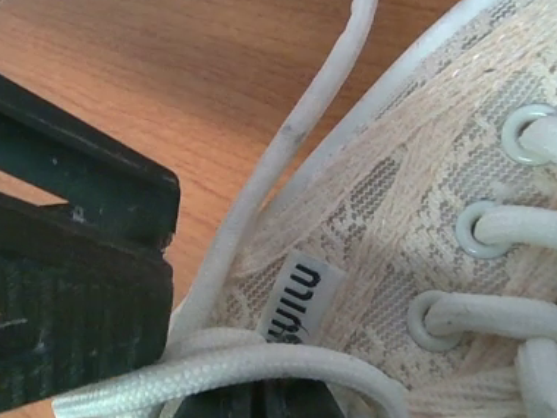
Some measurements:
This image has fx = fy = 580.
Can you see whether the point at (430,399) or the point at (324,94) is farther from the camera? The point at (324,94)
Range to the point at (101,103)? 19.3 centimetres
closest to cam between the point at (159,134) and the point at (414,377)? The point at (414,377)
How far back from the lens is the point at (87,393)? 7.9 centimetres
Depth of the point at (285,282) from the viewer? 9.8 centimetres
